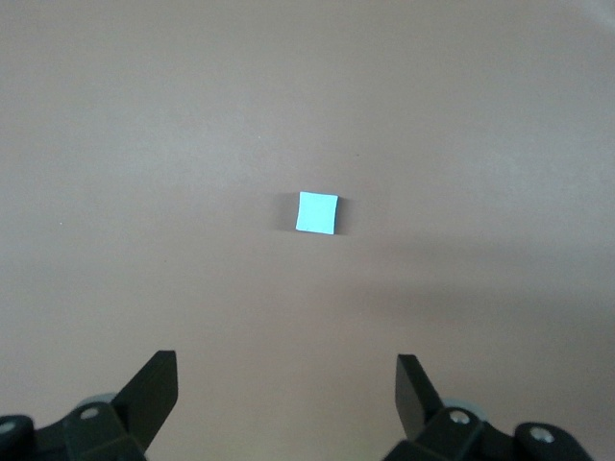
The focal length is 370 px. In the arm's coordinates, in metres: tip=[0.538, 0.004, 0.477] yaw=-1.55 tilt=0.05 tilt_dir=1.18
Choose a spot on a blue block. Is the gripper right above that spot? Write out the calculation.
Blue block: at (317, 206)
Where the gripper would land: (316, 251)
Offset right in the picture ≈ 0.004 m
Offset up in the picture ≈ 0.076 m
Picture right, in the arm's axes = (cos(yaw), sin(yaw)) = (cos(-1.55), sin(-1.55)) = (0.021, -1.000)
Picture up, in the arm's axes = (-sin(yaw), cos(yaw)) = (1.000, 0.021)
Move = offset right · picture right + offset up · picture up = 0.004 · (0.021, -1.000) + 0.076 · (1.000, 0.021) = (0.076, -0.002) m
Target = tip + move = (0.538, 0.004) + (0.076, -0.002) = (0.614, 0.002) m
Length of the move = √(0.076² + (-0.002)²) = 0.076 m
Lined up (within 0.02 m)? 0.076 ≥ 0.02, so no
